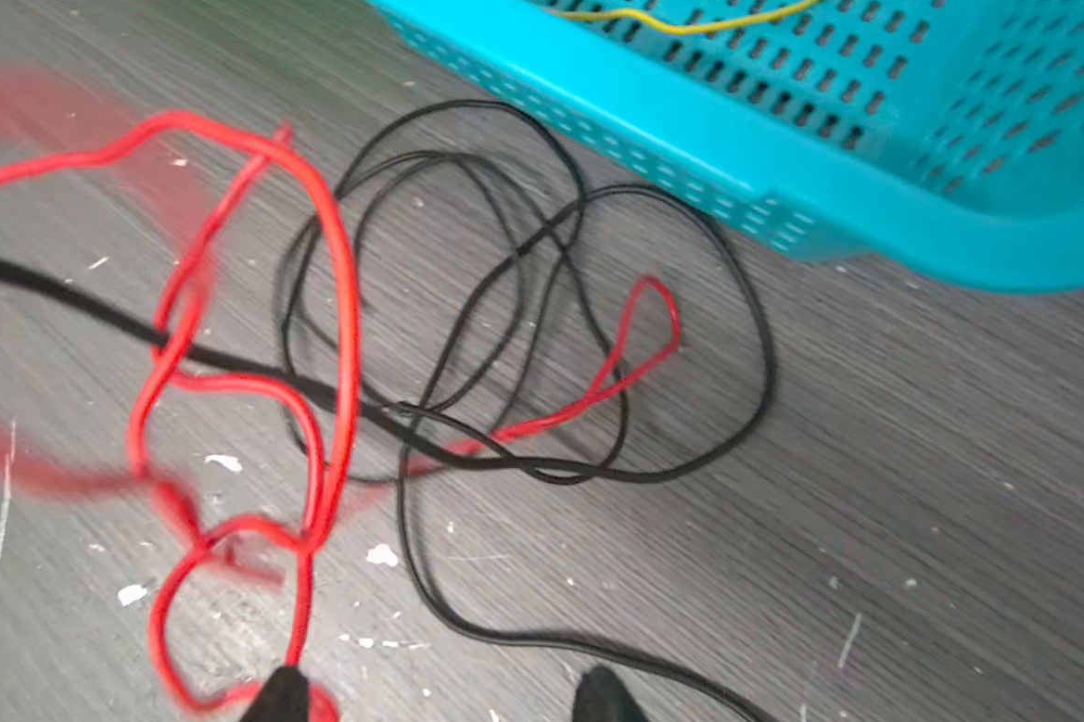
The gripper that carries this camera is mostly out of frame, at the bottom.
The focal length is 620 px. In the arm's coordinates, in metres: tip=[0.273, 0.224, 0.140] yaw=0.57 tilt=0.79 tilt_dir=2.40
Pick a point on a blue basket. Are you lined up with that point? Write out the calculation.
Blue basket: pixel (1001, 120)
Spot straight below the gripper: (544, 612)
Error right in the image ≈ 0.127 m
Error up in the image ≈ 0.120 m
Image right, in the arm's axes = (cos(yaw), sin(yaw)) = (cos(0.57), sin(0.57)) = (0.842, 0.540)
Image up, in the arm's axes = (-sin(yaw), cos(yaw)) = (-0.540, 0.842)
Move = error right × image right + error up × image up = 0.127 × (0.842, 0.540) + 0.120 × (-0.540, 0.842) = (0.042, 0.170) m
Target = tip + move = (0.273, 0.224) + (0.042, 0.170) = (0.315, 0.394) m
Distance to move = √(0.042² + 0.170²) = 0.175 m
Lined up (within 0.02 m)? 0.175 ≥ 0.02, so no
